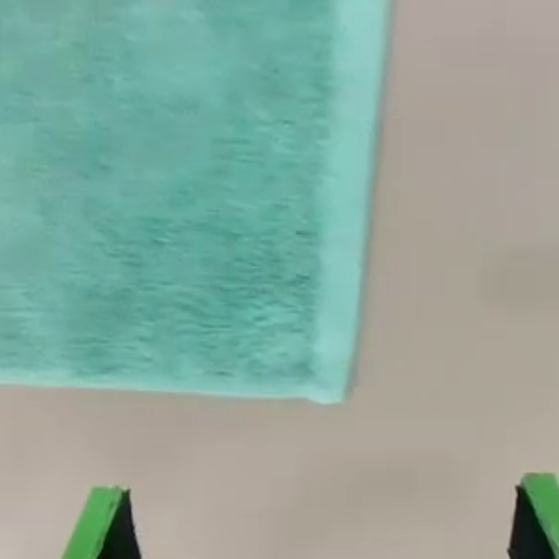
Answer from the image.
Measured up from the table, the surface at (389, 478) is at 0.0 cm.
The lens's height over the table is 26.6 cm.
